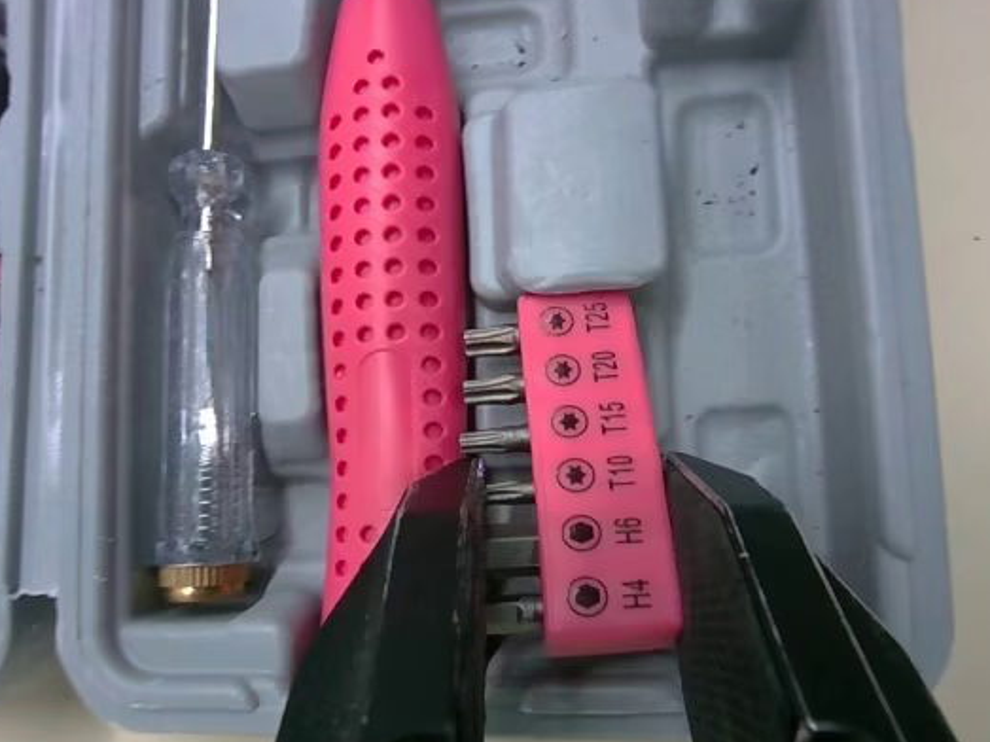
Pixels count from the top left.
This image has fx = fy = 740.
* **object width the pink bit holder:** 1.6 centimetres.
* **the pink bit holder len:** 4.8 centimetres.
